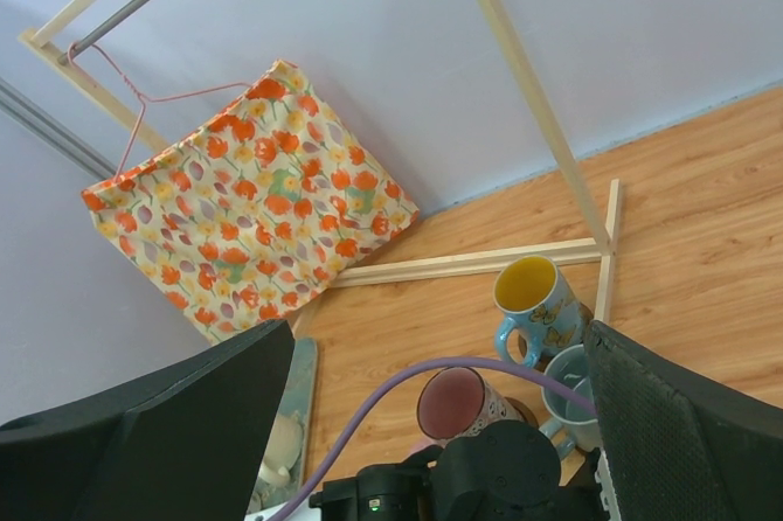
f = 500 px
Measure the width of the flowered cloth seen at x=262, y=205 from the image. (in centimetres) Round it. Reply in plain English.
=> The true width of the flowered cloth seen at x=262, y=205 is 41 centimetres.
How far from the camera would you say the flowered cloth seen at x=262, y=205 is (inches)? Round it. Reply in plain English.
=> The depth of the flowered cloth seen at x=262, y=205 is 33 inches.
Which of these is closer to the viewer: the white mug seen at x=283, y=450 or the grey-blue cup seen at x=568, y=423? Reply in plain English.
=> Depth-wise, of the white mug seen at x=283, y=450 and the grey-blue cup seen at x=568, y=423, the nearer is the grey-blue cup.
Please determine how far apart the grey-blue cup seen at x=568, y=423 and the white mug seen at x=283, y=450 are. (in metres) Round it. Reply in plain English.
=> The direct distance between the grey-blue cup seen at x=568, y=423 and the white mug seen at x=283, y=450 works out to 0.47 metres.
